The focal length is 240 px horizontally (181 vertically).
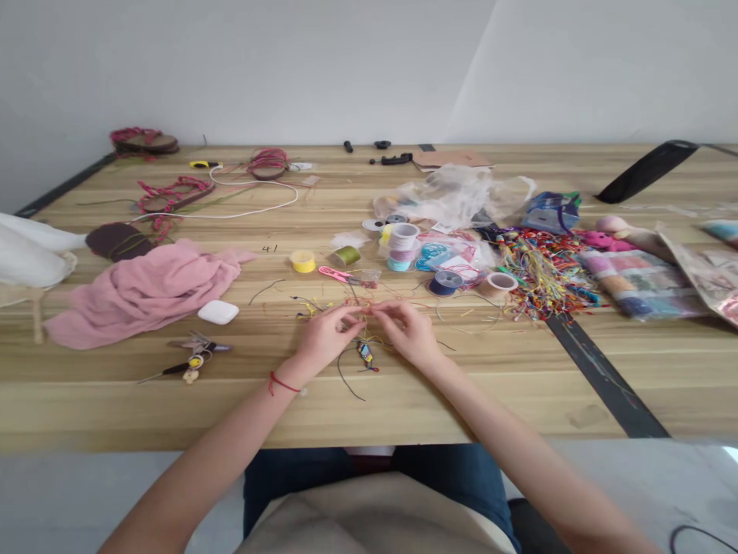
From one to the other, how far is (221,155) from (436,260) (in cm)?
89.2

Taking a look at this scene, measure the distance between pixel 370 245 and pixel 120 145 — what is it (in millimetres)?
1020

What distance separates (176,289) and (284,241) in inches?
9.77

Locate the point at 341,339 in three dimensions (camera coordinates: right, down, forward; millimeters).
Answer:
(-40, 114, 330)

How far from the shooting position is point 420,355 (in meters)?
0.32

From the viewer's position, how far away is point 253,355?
34.8 cm

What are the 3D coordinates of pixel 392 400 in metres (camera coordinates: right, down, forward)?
(0.030, 0.217, 0.324)

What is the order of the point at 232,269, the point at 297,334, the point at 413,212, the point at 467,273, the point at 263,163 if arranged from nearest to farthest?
the point at 297,334, the point at 232,269, the point at 467,273, the point at 413,212, the point at 263,163

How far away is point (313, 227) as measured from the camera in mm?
575

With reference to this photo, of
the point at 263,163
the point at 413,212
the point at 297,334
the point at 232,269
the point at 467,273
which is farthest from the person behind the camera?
the point at 263,163

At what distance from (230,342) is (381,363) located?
240 mm

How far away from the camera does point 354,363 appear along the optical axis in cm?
35.5

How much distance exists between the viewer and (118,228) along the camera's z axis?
46.6cm

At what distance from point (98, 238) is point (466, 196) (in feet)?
2.60

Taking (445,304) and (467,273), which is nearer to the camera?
(445,304)

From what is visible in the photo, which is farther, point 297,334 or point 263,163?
point 263,163

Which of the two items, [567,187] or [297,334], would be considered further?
[567,187]

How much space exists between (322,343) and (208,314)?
21.4cm

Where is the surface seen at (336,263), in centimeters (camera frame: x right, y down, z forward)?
(-6.7, -3.7, 47.7)

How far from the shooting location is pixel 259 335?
0.37 meters

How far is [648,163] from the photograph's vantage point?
2.249ft

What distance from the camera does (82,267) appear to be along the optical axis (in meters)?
0.43

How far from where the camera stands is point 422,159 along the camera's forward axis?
2.892 ft
